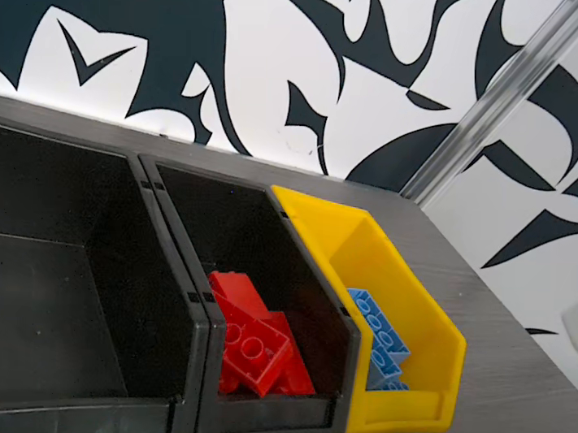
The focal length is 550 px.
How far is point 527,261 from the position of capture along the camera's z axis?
87.8cm

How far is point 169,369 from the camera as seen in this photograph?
11.09 inches

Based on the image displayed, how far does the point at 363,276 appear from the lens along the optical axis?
1.676ft

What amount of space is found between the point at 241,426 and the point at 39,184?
19.0 cm

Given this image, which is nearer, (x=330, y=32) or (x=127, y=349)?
(x=127, y=349)

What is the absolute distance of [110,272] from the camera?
0.34m

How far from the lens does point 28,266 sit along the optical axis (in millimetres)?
333

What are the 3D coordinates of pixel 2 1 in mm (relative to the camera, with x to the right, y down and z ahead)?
(-257, -182, 469)

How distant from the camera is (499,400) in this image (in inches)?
23.82

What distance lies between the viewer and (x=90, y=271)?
1.199 ft

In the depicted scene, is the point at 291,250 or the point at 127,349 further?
the point at 291,250

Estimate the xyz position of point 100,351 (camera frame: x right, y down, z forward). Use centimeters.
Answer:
(-11.7, 7.8, 32.0)

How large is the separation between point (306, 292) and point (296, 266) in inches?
0.80

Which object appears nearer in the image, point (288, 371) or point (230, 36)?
point (288, 371)

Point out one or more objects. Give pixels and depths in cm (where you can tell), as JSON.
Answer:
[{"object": "yellow bin", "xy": [401, 414], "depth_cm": 40.3}, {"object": "blue bricks", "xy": [380, 337]}]

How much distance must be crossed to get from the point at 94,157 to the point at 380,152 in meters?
0.59

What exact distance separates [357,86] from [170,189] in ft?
1.43

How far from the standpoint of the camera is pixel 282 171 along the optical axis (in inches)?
28.05
